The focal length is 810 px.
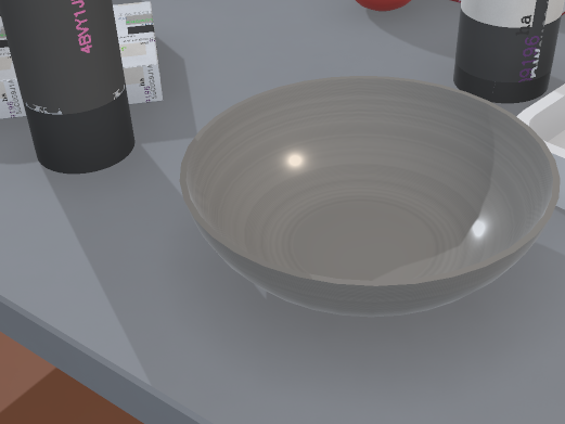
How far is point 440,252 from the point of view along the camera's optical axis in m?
0.40

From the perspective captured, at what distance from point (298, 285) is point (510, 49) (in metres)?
0.26

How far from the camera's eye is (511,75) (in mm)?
515

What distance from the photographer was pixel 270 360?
353 mm

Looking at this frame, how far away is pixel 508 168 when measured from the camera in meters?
0.41

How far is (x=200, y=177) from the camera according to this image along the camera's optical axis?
397 millimetres

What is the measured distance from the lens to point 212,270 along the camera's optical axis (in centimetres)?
40.3

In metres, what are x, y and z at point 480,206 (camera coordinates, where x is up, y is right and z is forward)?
(0.003, 0.100, 0.412)

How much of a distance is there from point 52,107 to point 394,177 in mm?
192

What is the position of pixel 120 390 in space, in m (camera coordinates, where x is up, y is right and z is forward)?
(-0.080, -0.072, 0.360)

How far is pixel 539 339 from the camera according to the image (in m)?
0.36

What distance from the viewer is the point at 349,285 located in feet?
1.03
